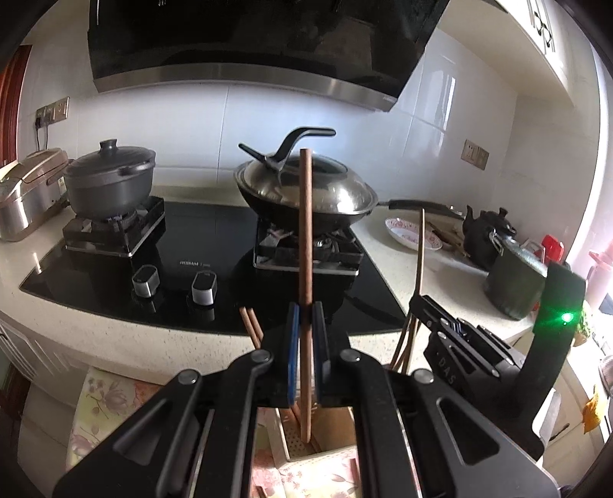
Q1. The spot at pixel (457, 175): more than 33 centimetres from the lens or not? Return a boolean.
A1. True

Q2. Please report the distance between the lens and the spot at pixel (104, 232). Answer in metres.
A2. 0.352 metres.

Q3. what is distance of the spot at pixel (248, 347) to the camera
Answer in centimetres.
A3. 28.8 centimetres.

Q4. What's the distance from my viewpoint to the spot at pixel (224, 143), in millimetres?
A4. 628 millimetres.

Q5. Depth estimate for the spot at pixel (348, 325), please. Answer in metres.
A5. 0.355 metres.

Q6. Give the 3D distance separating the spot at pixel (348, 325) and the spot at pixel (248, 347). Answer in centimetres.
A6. 15.8 centimetres.

